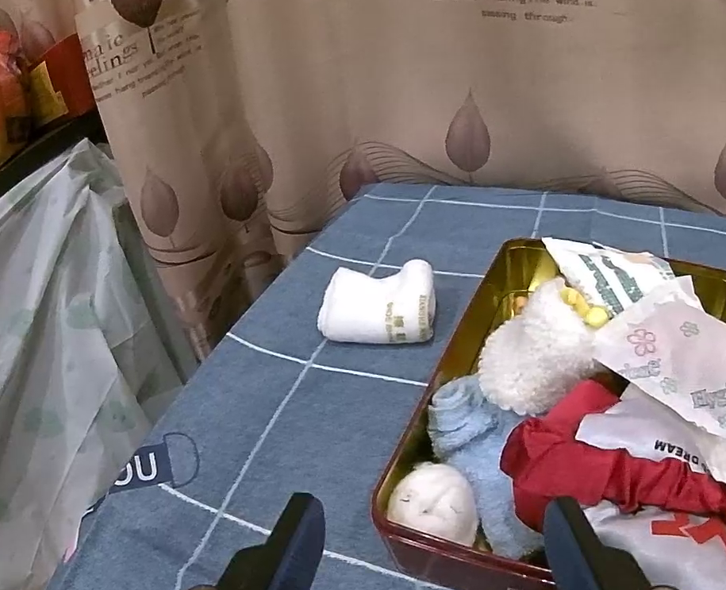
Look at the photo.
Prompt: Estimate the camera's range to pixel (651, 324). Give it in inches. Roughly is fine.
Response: about 8in

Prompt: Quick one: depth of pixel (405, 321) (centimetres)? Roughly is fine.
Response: about 33cm

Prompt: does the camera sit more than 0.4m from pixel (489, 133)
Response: yes

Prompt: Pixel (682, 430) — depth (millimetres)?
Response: about 156mm

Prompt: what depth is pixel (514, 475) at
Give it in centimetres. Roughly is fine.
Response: about 15cm

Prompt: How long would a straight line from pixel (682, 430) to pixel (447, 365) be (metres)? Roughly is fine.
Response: about 0.13m

